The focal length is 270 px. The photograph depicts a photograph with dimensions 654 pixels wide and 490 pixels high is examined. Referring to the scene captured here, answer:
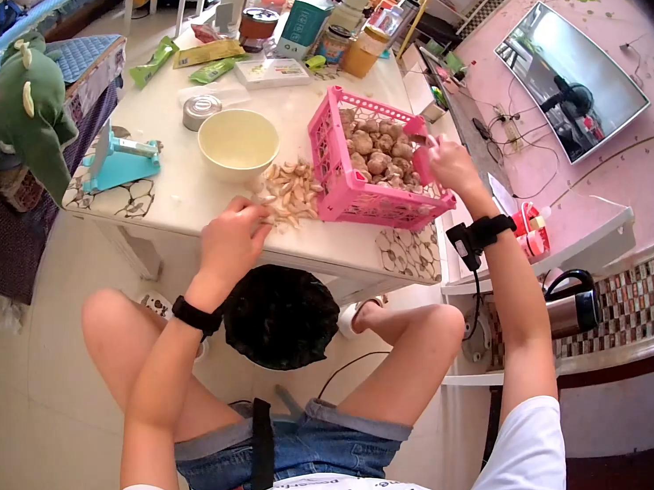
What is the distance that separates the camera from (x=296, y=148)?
485mm

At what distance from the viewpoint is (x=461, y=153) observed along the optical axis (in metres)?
0.343

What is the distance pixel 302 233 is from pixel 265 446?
0.334 m

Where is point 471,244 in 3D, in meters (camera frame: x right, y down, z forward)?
(0.201, -0.002, 0.339)

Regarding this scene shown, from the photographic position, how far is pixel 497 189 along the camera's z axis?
117.8cm

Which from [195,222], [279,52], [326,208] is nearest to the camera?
[195,222]

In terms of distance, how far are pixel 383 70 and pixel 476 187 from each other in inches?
28.68

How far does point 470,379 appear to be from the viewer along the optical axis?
0.983 meters

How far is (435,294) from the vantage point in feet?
3.955

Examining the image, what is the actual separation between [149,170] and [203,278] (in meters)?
0.198

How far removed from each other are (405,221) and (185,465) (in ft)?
1.829

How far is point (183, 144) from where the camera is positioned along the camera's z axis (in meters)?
0.378

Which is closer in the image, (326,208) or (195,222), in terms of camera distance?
(195,222)

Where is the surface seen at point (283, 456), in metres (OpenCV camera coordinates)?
(-0.059, 0.306, 0.300)

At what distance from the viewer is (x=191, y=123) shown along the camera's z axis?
0.377 metres

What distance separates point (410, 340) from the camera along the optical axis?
0.499m

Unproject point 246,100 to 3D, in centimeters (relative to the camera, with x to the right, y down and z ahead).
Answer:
(-15.3, -28.7, 46.3)

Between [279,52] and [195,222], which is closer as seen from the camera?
[195,222]

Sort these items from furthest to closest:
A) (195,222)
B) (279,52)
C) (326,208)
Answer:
1. (279,52)
2. (326,208)
3. (195,222)

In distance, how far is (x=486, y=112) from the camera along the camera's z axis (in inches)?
63.93

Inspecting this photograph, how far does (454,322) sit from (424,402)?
0.168 m

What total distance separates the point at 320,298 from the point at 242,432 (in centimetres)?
35.1
